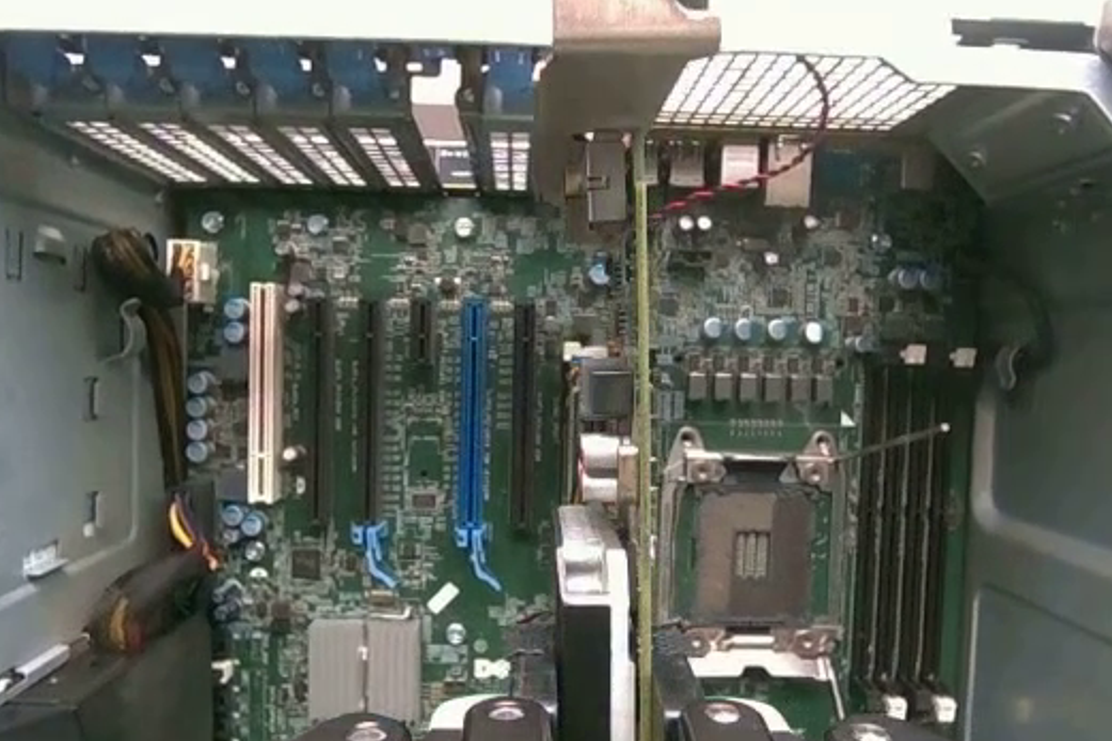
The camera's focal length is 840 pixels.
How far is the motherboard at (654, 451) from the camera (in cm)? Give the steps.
Physical size ≈ 30.8 cm
Opposite edges: (213, 482), (965, 430)
Apparent size = sqrt((965 - 213)^2 + (482 - 430)^2) = 754 px
Distance from the camera = focal length * physical size / apparent size = 840 * 30.8 / 754 = 34.3 cm
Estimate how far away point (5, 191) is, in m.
0.227
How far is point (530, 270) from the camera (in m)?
0.339
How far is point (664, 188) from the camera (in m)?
0.332
